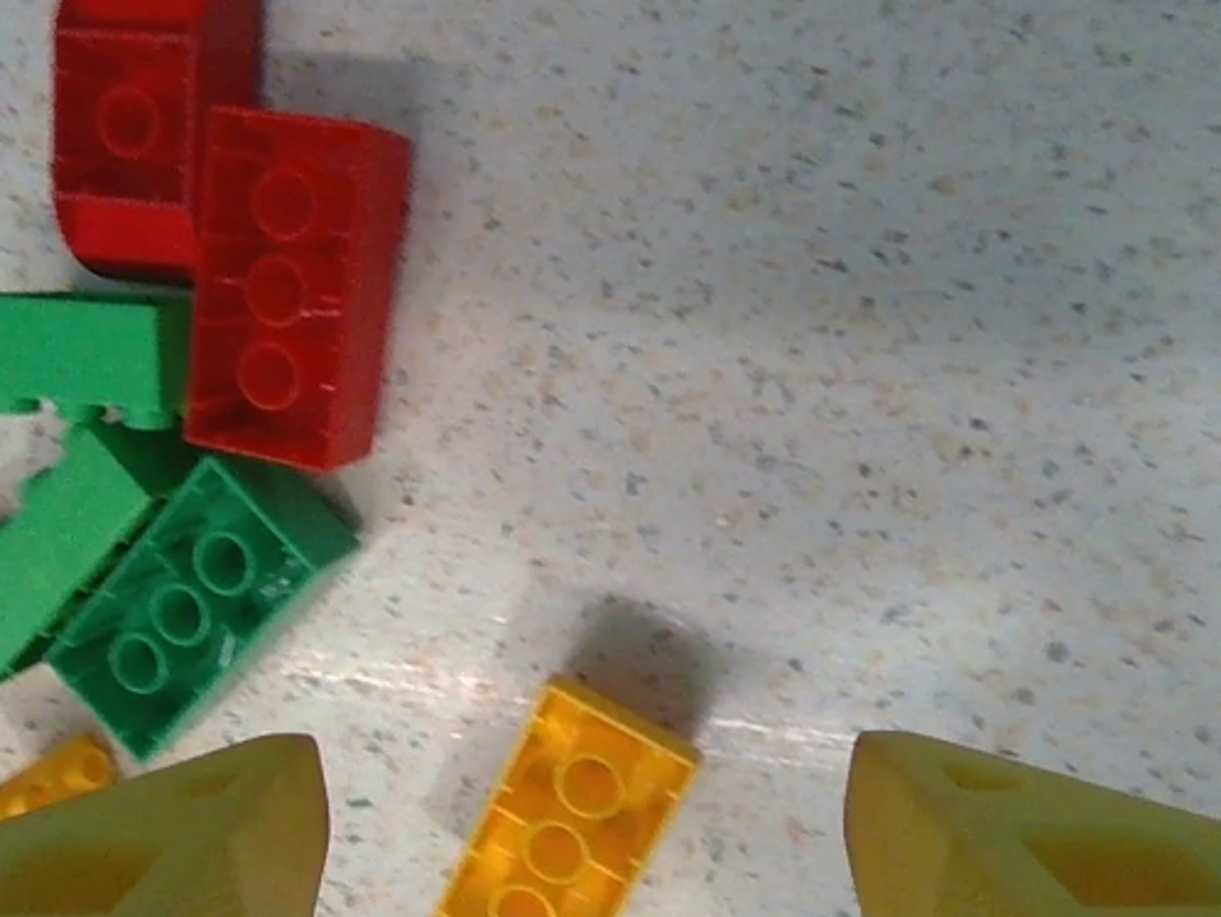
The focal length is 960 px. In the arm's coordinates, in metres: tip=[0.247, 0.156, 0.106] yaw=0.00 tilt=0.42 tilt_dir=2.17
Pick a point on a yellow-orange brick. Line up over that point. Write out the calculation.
Yellow-orange brick: at (562, 844)
Where the gripper would land: (705, 550)
Gap right in the image ≈ -0.025 m
Gap up in the image ≈ -0.055 m
Image right, in the arm's axes = (cos(yaw), sin(yaw)) = (cos(0.00), sin(0.00)) = (1.000, 0.000)
Image up, in the arm's axes = (-sin(yaw), cos(yaw)) = (0.000, 1.000)
Move = gap right * image right + gap up * image up = -0.025 * (1.000, 0.000) + (-0.055) * (0.000, 1.000) = (-0.025, -0.055) m
Goal = tip + move = (0.247, 0.156) + (-0.025, -0.055) = (0.222, 0.101) m
Length of the move = sqrt((-0.025)^2 + (-0.055)^2) = 0.060 m
Lined up already (within 0.02 m)? 0.060 >= 0.02, so no
